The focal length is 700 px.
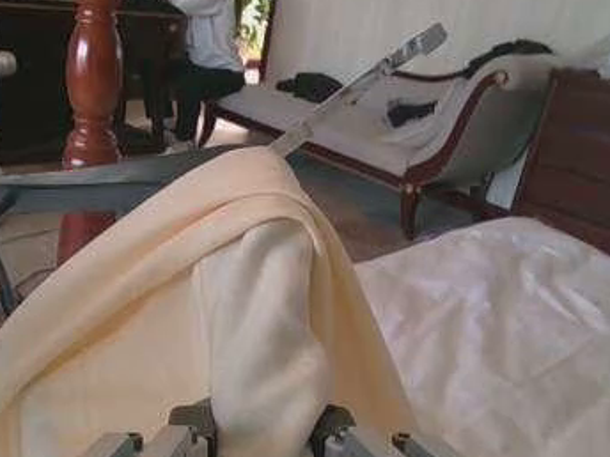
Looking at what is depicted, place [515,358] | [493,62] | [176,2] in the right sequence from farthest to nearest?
[176,2] > [493,62] > [515,358]

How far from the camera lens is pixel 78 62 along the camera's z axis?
0.97 m

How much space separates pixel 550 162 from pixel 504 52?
0.66 m

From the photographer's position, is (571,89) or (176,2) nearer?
(571,89)

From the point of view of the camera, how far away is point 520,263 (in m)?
1.54

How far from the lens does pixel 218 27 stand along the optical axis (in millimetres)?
3900

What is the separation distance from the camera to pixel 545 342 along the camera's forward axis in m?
1.20

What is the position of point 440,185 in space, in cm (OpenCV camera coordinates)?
(64.0, -20.5, 345.5)

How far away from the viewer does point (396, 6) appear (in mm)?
4201

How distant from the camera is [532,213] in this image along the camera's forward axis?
3314 mm

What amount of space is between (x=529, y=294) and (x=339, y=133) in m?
2.36

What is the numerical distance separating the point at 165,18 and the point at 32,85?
32.27 inches

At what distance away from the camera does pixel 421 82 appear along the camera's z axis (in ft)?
13.23

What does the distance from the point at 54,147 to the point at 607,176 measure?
8.624 ft

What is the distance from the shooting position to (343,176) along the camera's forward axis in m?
4.22

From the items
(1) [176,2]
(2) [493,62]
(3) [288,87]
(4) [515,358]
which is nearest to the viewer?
(4) [515,358]

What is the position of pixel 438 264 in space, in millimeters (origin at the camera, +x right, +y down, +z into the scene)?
(266, 75, 1444)

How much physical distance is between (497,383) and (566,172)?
236.5cm

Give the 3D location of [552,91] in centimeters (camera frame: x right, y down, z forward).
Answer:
(106.2, -59.3, 318.9)

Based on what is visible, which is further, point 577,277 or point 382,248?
point 382,248

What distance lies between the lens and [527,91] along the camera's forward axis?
127.21 inches

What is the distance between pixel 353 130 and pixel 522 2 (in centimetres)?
105.4

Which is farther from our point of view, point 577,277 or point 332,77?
point 332,77
